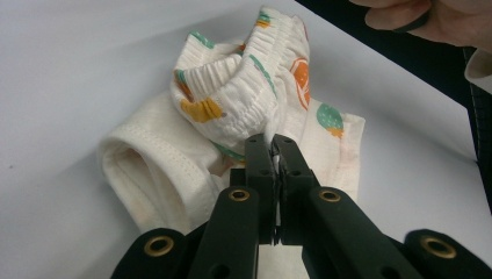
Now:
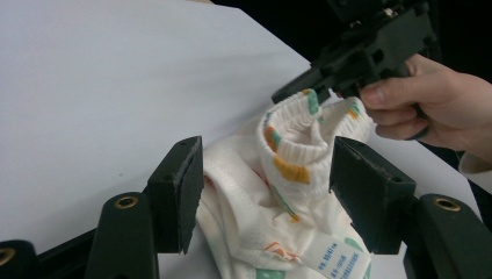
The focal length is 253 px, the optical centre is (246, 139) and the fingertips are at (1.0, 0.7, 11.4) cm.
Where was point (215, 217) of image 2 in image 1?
[151, 201]
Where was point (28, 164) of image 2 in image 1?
out of view
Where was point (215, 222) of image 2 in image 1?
[151, 206]
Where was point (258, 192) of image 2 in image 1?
[206, 154]
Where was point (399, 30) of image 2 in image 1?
out of view
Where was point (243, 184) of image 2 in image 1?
[185, 148]
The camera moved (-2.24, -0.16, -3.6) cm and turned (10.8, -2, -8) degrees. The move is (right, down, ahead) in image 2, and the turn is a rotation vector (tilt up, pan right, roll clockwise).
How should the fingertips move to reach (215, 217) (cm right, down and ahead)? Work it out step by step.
In image 1: (151, 201)
Lens distortion: small
Corrected for the turn = (151, 201) rotated by (-10.8, 2, 8) degrees = (144, 239)
Parallax in x = 144 − 215 = -71 px
Pixels from centre = 144 − 246 = -102 px
Depth = (focal length × move right − pixels from centre × move ahead) / parallax = (253 × (-2.24) − (-102) × (-3.6)) / (-71) = (-566.72 − 367.2) / (-71) = -933.92 / (-71) = 13.2 cm
Right of the camera = (x − centre x) × depth / focal length = (215 − 246) × 13.2 / 253 = -1.6 cm
Down from the camera = (y − centre y) × depth / focal length = (217 − 139) × 13.2 / 253 = 4.1 cm
From the fingertips = (right, down, depth) − fingertips = (-1.6, 4.1, 13.2) − (1.0, 0.7, 11.4) = (-2.6, 3.4, 1.8) cm
Between the fingers? no
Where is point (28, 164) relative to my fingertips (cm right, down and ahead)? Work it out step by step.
In image 1: out of view, so can't triangulate
Depth by eye ≈ 12.2 cm
Right of the camera = (x − centre x) × depth / focal length = (28 − 246) × 12.2 / 253 = -10.5 cm
Down from the camera = (y − centre y) × depth / focal length = (164 − 139) × 12.2 / 253 = 1.2 cm
From the fingertips = (right, down, depth) − fingertips = (-10.5, 1.2, 12.2) − (1.0, 0.7, 11.4) = (-11.5, 0.5, 0.8) cm
Between the fingers? no
